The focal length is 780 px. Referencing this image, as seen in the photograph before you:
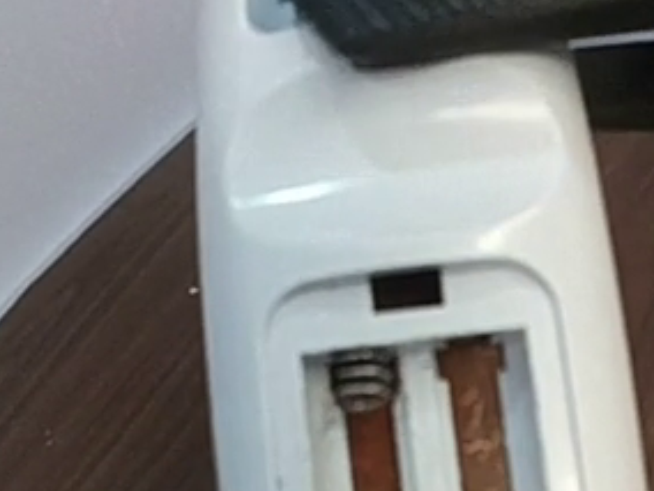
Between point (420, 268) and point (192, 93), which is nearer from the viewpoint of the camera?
point (420, 268)

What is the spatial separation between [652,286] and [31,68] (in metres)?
0.51

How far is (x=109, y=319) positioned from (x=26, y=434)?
10.1cm

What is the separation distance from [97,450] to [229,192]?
0.40 m

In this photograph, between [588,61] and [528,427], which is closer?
[528,427]

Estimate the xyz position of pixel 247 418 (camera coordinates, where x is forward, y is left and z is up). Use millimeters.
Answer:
(72, 8, -16)

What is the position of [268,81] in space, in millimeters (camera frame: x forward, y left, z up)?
(80, 6, 17)

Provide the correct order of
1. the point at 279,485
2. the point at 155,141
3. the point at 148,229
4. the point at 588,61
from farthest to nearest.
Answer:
the point at 155,141 → the point at 148,229 → the point at 588,61 → the point at 279,485

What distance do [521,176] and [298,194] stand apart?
2.1 centimetres

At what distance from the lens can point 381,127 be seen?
0.07 meters

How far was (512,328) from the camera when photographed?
0.07m

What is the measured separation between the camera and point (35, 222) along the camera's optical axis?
63.8cm

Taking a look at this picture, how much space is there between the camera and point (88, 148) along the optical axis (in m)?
0.68

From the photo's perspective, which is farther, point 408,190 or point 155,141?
point 155,141

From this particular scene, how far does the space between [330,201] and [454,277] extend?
0.045ft

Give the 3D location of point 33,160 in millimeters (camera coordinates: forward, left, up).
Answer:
(631, 249, 78)

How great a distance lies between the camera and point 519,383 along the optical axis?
0.07 m

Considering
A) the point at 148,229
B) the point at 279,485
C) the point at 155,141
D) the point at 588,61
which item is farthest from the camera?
the point at 155,141

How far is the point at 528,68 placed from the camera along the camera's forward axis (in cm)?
7.5

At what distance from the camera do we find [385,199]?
0.07 m

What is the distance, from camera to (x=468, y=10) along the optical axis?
2.77 inches

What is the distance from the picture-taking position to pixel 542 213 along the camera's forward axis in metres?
0.07
